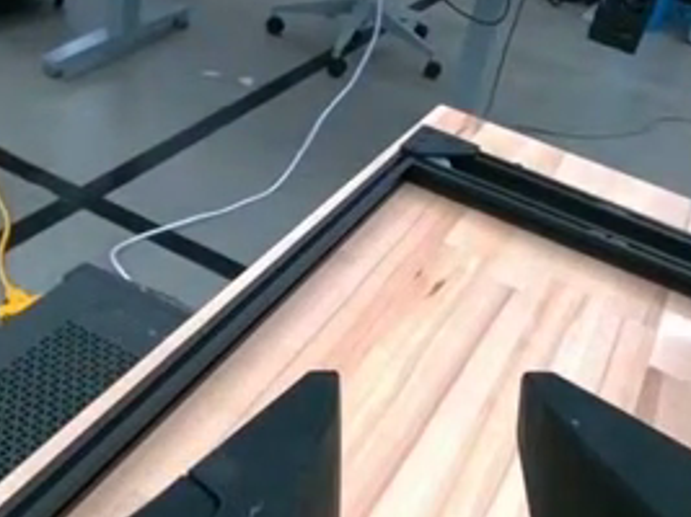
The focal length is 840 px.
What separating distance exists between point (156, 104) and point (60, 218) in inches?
27.65

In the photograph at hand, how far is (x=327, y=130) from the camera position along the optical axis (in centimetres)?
269.6

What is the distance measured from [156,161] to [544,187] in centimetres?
175.6

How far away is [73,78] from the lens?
267.2 centimetres

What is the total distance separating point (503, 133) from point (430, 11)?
2872 millimetres

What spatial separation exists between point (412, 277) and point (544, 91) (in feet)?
9.209

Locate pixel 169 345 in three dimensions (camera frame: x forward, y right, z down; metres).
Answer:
(0.521, -0.109, 0.054)

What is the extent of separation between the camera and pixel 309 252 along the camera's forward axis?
0.629 m

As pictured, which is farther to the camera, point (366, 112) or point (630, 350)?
point (366, 112)

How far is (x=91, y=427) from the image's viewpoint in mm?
450

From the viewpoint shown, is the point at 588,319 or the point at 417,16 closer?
the point at 588,319

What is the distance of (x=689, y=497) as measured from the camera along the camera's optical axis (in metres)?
0.069

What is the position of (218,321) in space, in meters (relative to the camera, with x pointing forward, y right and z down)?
(0.546, -0.082, 0.041)

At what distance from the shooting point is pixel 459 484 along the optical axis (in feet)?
1.592

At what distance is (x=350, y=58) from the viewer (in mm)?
3176

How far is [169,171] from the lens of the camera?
2.340 meters

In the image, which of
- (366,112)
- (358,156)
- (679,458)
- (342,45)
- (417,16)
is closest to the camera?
(679,458)

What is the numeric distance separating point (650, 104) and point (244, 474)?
3.606 metres

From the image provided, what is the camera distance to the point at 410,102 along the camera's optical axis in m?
2.978

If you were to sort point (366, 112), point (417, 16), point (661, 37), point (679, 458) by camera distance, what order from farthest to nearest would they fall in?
point (661, 37)
point (417, 16)
point (366, 112)
point (679, 458)

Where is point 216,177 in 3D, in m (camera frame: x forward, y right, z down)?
(2.359, -0.361, -0.228)

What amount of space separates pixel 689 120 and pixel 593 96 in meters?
0.399

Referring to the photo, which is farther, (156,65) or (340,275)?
(156,65)
